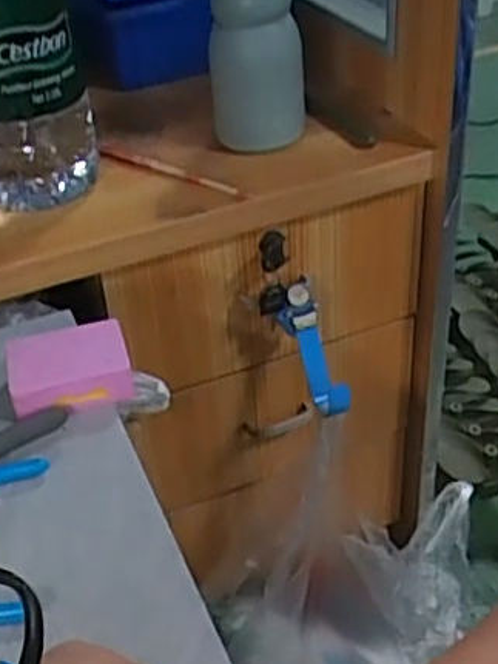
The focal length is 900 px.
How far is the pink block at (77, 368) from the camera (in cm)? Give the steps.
Edge pixels: (7, 384), (130, 359)
True span ≈ 7.9 cm
Span in pixels = √((130 − 7)² + (384 − 359)²) = 126 px
Distance from the camera = focal length × true span ÷ span in pixels = 900 × 7.9 ÷ 126 = 56.4 cm
